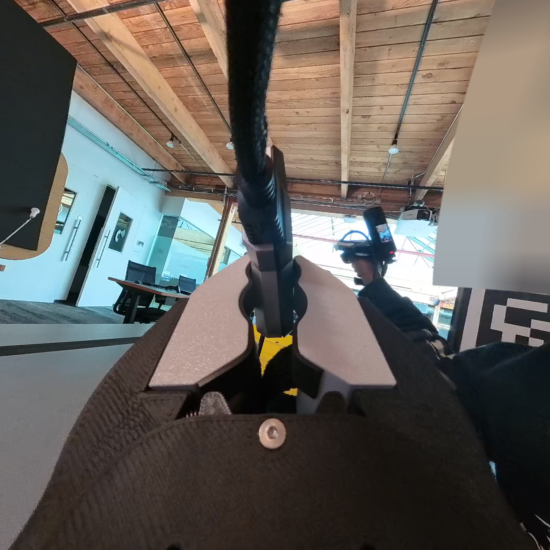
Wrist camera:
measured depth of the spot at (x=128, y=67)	9.0 ft
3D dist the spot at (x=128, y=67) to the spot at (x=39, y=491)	13.1 ft
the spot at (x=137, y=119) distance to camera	13.3 ft
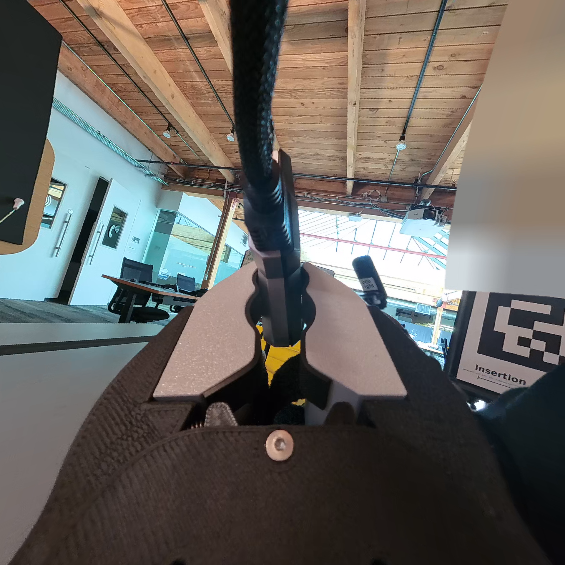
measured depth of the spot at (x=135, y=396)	0.2 ft
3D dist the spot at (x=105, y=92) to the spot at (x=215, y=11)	8.7 ft
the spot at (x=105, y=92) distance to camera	11.8 ft
